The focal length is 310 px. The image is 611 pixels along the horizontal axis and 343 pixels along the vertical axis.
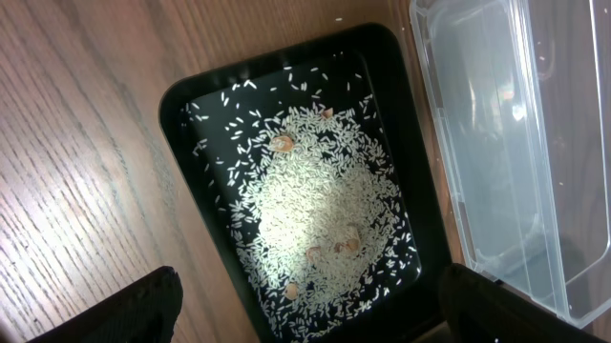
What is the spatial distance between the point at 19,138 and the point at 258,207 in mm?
173

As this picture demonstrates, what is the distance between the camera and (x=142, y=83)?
0.229 metres

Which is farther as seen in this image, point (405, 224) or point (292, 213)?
point (405, 224)

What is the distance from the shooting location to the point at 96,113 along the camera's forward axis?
222mm

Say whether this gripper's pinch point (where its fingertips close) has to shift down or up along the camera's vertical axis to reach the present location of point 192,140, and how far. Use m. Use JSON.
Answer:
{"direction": "up", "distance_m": 0.059}

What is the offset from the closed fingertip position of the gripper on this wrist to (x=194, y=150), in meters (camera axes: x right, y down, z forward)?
(-0.089, -0.051, 0.149)

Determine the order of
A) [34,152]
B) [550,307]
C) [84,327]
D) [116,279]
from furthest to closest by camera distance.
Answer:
1. [550,307]
2. [116,279]
3. [34,152]
4. [84,327]

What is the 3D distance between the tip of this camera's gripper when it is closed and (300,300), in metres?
0.216

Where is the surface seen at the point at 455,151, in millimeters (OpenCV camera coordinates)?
(155, -22, 326)

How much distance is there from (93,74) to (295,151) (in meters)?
0.160

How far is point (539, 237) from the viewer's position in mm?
385

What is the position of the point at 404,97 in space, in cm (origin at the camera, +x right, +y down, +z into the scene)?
(8.3, -6.4, 26.7)

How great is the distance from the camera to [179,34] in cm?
23.2

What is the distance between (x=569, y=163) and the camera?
390 mm

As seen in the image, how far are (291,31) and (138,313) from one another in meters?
0.240

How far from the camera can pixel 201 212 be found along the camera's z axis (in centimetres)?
24.3

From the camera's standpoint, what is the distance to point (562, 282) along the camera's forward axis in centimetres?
26.3

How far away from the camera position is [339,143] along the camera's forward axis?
283mm

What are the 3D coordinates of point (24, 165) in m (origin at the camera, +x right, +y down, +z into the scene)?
(-0.197, -0.005, 0.213)

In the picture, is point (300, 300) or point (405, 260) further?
point (405, 260)

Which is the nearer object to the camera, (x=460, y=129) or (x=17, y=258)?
(x=17, y=258)

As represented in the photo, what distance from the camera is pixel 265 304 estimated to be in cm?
28.2

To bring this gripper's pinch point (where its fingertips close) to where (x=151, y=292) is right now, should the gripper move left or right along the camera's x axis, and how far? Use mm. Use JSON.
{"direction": "left", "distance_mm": 39}

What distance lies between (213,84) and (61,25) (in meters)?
0.104

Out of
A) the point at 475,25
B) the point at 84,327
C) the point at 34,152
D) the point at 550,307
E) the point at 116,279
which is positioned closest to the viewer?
the point at 84,327

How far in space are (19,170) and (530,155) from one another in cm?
48.4

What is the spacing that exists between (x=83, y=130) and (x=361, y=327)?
0.303 meters
